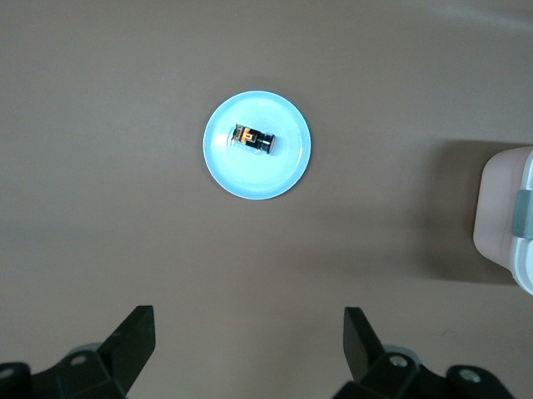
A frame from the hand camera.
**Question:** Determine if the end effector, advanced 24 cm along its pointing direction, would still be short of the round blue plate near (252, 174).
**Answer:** yes

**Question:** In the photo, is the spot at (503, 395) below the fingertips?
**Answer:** yes

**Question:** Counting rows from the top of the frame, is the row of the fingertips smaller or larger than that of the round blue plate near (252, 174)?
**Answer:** larger

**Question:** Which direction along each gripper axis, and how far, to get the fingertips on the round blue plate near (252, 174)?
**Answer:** left: 2.0 cm, up: 7.6 cm, forward: 41.7 cm

